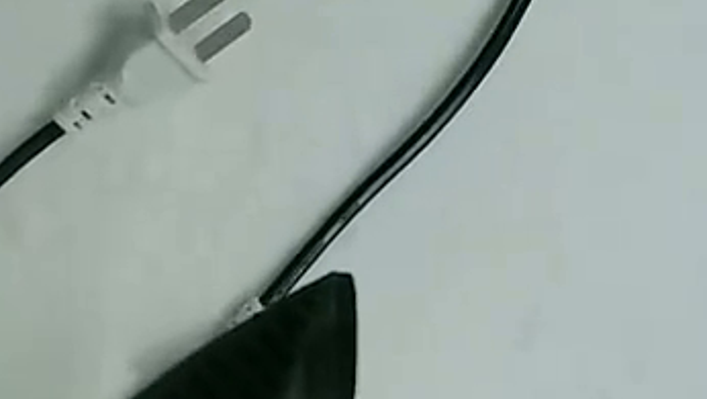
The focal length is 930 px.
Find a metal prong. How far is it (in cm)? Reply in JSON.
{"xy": [240, 23], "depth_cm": 23.9}
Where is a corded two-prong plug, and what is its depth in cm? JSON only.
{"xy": [162, 66], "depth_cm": 23.1}
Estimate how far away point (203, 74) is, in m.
0.239
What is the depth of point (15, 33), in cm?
23.5
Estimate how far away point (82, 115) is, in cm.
23.5
